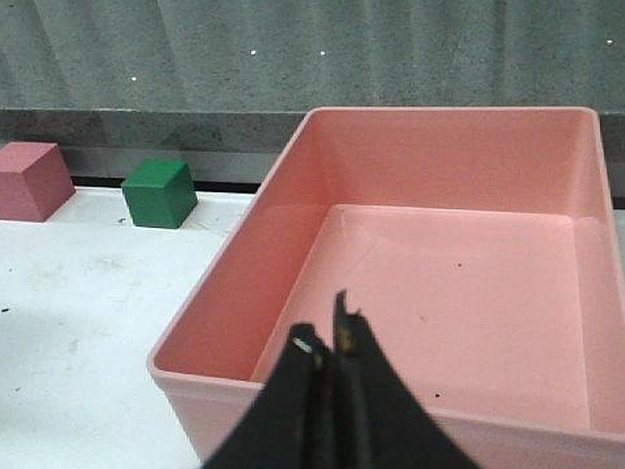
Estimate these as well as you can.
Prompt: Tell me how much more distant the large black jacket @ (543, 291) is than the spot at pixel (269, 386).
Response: no large black jacket in this image

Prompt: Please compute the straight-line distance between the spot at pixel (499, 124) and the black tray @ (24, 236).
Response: no black tray in view

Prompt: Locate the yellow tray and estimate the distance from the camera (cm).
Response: yellow tray not found

